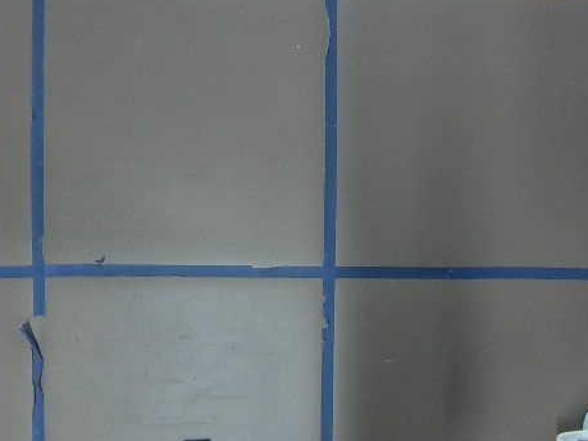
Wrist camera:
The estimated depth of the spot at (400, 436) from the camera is 483 millimetres.
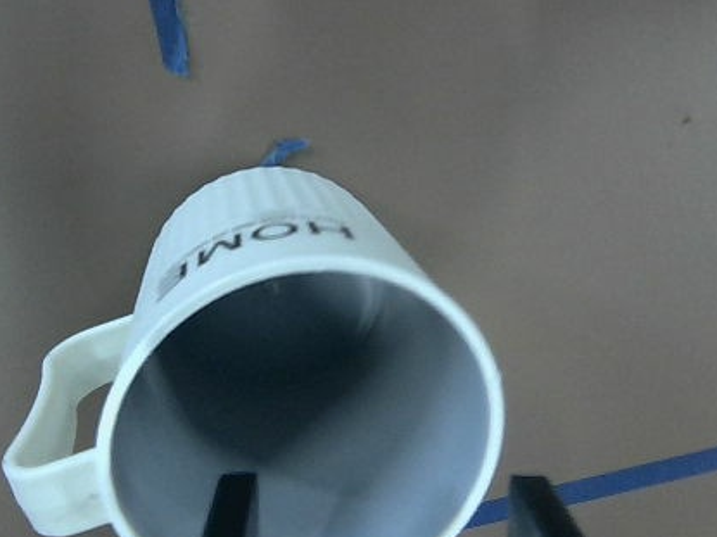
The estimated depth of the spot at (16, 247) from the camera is 235 millimetres.
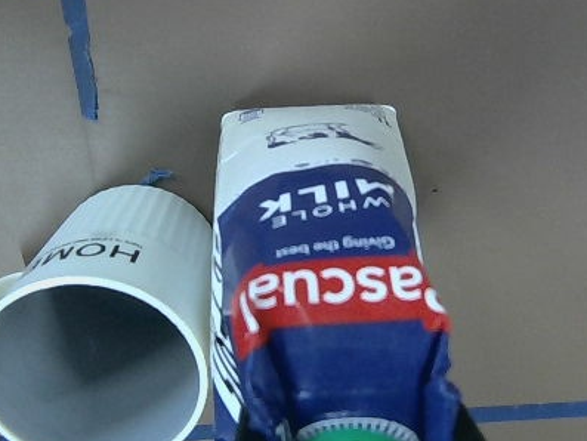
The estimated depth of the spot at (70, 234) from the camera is 270 millimetres.
